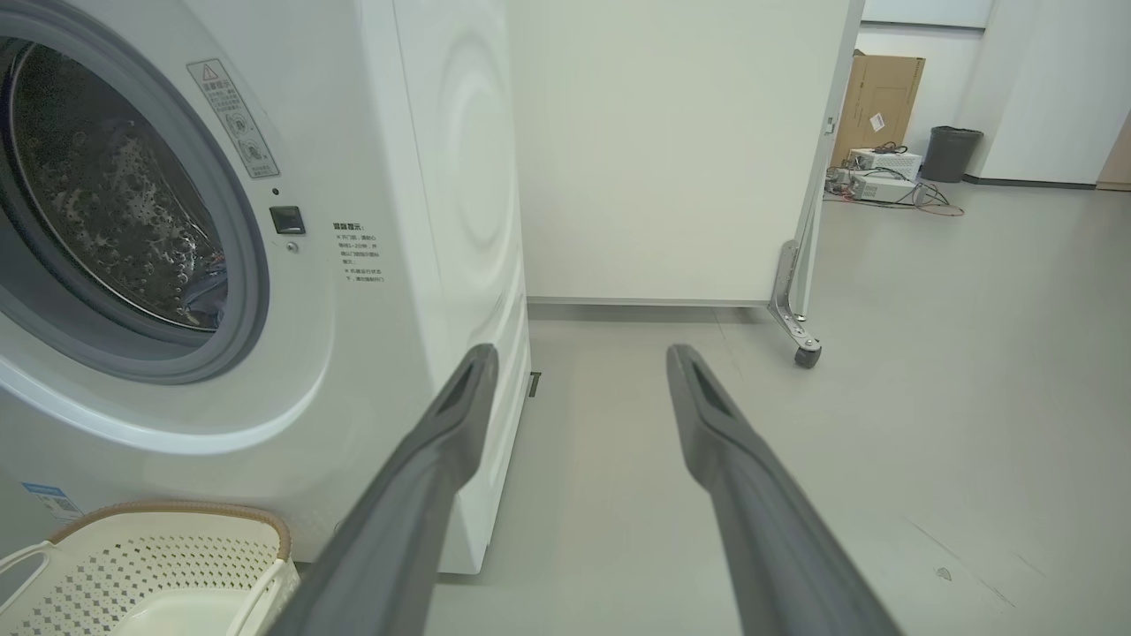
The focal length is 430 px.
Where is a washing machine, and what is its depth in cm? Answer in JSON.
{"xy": [261, 232], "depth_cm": 33.2}
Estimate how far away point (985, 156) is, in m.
2.67
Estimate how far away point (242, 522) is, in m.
0.48
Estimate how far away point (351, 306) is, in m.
0.34
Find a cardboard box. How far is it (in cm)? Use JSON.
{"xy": [885, 76], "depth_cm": 261.6}
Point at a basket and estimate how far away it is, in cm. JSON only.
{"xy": [170, 568], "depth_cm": 51.8}
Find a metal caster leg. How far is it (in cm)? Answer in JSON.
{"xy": [807, 356], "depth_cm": 93.3}
